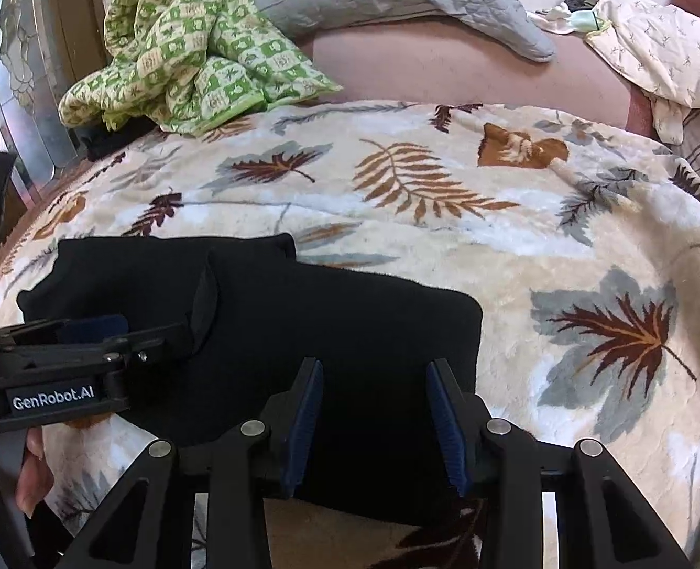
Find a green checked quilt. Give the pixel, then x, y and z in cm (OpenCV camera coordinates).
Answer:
(192, 44), at (-28.7, -41.9, 40.0)

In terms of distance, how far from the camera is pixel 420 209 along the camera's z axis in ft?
0.900

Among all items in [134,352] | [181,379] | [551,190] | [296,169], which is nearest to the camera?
[134,352]

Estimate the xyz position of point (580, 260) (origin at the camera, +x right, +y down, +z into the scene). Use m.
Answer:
(0.186, -0.020, 0.213)

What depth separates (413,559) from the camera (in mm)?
103

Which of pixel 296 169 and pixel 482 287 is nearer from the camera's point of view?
pixel 482 287

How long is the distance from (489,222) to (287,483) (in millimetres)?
251

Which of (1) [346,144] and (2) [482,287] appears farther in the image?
(1) [346,144]

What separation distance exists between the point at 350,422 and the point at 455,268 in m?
0.142

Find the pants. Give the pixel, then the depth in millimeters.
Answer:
(364,321), 150 millimeters

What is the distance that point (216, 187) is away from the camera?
339 mm

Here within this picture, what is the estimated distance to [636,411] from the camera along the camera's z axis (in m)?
0.125

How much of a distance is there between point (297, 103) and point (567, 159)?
0.441m

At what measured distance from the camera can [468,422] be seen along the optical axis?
0.078 m

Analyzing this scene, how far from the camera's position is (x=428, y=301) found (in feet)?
0.524

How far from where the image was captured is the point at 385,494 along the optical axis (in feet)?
0.377

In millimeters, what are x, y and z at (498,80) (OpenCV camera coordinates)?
(257, -365, 447)

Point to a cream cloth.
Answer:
(679, 54)

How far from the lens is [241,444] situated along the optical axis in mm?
71

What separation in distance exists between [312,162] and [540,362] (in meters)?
0.314
